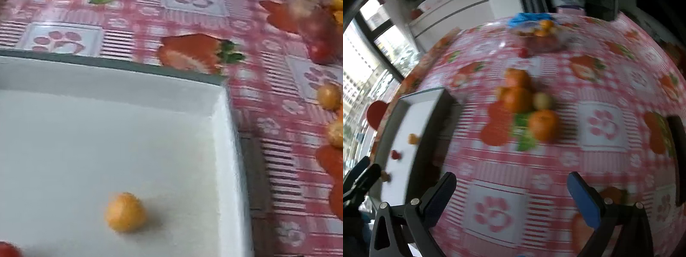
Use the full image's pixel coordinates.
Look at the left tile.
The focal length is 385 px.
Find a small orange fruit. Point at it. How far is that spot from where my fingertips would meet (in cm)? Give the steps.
Where the fingertips would meet: pixel (121, 249), depth ≈ 13.1 cm
Small orange fruit: pixel (125, 212), depth ≈ 20.0 cm
Forward = object depth - fingertip depth = 20.0 - 13.1 = 6.9 cm
Right of the fingertips ≈ 0.2 cm
Down from the fingertips ≈ -0.1 cm
Total distance = √(forward² + right² + down²) = √(6.9² + 0.2² + (-0.1)²) = 6.9 cm
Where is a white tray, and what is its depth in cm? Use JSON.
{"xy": [57, 121], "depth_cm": 26.3}
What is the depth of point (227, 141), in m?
0.23
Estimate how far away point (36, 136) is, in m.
0.25
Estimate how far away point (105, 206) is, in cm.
22.0
